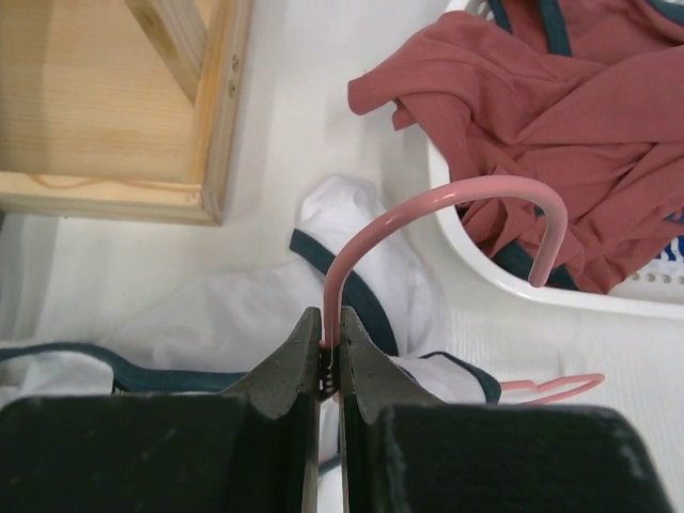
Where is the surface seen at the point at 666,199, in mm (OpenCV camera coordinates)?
(224, -42, 286)

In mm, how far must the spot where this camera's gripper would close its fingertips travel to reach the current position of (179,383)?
126

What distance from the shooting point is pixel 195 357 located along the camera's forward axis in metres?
0.242

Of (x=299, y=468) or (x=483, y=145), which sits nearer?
(x=299, y=468)

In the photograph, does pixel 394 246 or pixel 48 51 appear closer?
pixel 394 246

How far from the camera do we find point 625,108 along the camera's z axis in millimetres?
280

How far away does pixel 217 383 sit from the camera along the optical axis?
0.745ft

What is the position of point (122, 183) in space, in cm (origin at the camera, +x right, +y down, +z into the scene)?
(-15.4, -5.4, 29.1)

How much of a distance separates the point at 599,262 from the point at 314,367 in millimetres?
283

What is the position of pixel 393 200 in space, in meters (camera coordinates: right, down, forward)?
(0.042, -0.048, 0.338)

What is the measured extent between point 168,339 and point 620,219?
31.0 cm

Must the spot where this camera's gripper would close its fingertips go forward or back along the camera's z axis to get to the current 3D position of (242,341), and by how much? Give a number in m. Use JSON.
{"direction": "forward", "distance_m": 0.113}

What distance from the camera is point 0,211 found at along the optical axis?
0.337 m

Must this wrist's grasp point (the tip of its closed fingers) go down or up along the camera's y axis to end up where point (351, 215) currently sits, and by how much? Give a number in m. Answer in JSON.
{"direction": "up", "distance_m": 0.051}

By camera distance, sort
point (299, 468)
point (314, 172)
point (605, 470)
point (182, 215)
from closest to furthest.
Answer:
point (605, 470) → point (299, 468) → point (182, 215) → point (314, 172)

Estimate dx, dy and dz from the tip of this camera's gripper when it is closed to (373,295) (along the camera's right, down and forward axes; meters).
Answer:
(0.025, 0.004, 0.138)

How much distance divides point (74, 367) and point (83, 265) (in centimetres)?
12.1

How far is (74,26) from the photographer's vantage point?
1.229 ft

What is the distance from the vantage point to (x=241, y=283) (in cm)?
29.3

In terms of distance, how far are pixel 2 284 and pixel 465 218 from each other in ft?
1.180

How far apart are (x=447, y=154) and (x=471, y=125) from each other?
42mm

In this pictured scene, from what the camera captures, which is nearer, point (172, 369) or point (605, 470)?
point (605, 470)

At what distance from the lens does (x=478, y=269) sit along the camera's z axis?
9.33 inches

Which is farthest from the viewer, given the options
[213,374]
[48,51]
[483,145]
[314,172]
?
[48,51]

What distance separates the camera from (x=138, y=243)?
0.336 metres

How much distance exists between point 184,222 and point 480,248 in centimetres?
22.4

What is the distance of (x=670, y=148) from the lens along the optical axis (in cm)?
28.3
